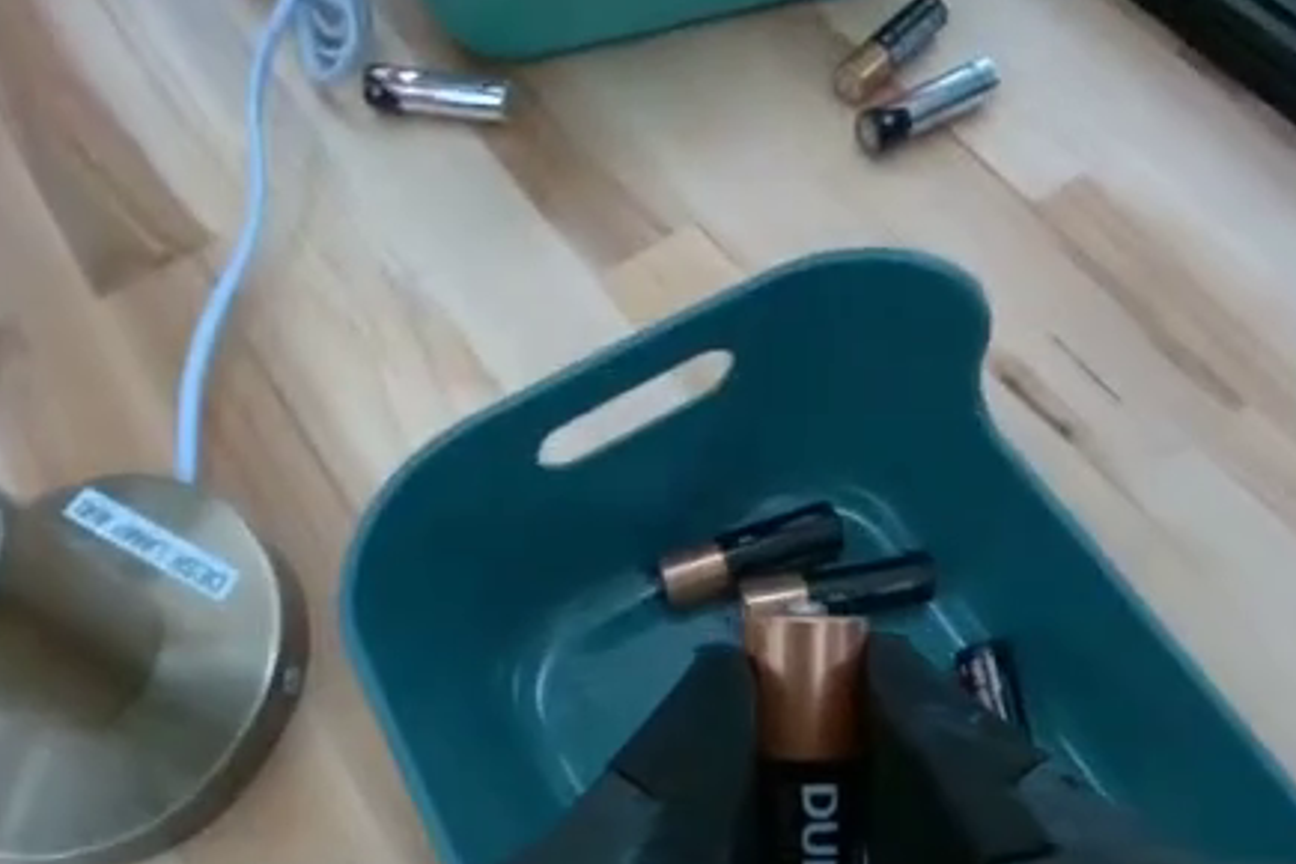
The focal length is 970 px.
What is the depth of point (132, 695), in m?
0.226
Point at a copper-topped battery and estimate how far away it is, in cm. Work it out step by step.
Position in the image: (802, 645)
Endpoints: (807, 615), (807, 761)
Size in pixels = 761 - 615 = 146 px
Physical size ≈ 1.4 cm
Depth = focal length · physical size / size in pixels = 970 · 1.4 / 146 = 9.3 cm
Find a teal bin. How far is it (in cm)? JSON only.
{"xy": [510, 630], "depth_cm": 23.5}
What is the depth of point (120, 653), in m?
0.219
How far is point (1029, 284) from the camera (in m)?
0.295
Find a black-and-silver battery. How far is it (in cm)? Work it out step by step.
Position in the image: (934, 102)
Endpoints: (858, 139), (995, 74)
Size in pixels = √((995 - 858)² + (139 - 74)²) = 152 px
Physical size ≈ 5.2 cm
Depth = focal length · physical size / size in pixels = 970 · 5.2 / 152 = 33.2 cm
